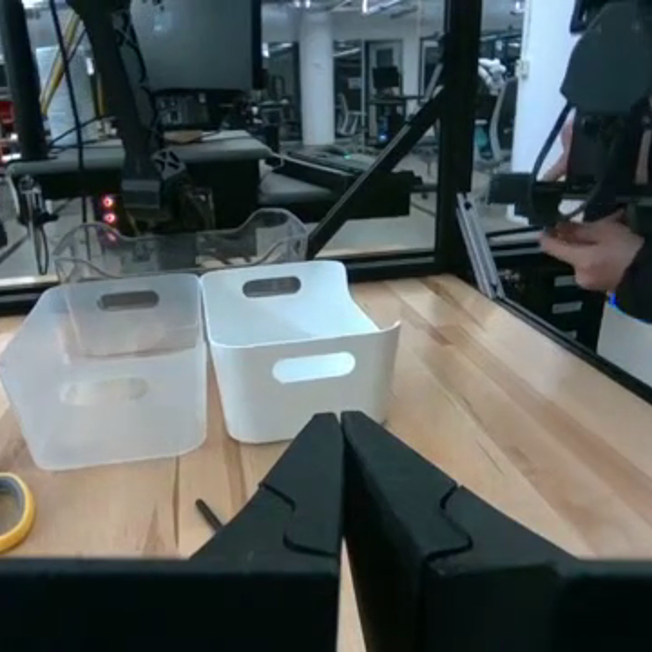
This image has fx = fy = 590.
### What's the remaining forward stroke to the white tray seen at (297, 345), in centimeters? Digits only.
27.3

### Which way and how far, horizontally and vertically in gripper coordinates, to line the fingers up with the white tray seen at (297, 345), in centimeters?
0.5 to the left, then 8.8 down

